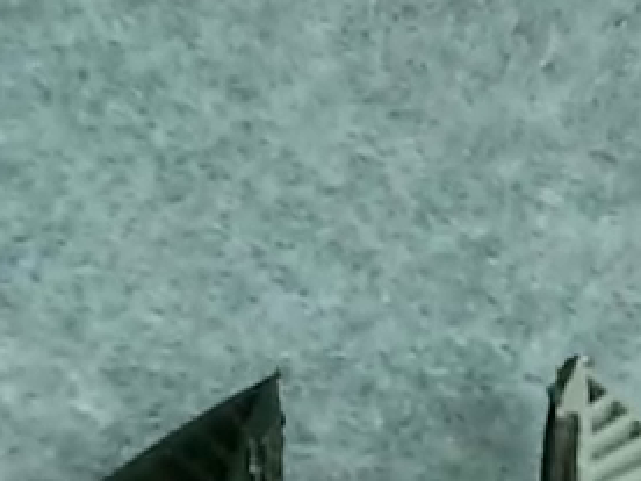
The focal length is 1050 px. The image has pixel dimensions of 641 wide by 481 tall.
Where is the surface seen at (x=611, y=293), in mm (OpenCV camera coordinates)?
(37, 7, 132)

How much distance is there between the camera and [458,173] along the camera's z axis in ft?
0.423

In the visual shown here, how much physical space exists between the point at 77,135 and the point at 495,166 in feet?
0.168

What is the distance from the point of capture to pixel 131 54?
0.126 metres

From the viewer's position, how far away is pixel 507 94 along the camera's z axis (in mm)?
127

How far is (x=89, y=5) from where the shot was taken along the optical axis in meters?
0.125

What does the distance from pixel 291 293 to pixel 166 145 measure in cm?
2.4

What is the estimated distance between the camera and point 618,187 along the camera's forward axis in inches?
5.09

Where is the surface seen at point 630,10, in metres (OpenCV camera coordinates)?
(0.037, -0.028, 0.126)

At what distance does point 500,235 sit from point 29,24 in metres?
0.062

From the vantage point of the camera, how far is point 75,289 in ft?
0.430

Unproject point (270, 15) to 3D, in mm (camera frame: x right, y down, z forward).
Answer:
(-6, -27, 125)

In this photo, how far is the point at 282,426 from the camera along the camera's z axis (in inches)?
5.23

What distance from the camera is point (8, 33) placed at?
4.94 inches

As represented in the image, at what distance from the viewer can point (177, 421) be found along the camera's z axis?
0.134 meters

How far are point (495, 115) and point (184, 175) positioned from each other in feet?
0.127
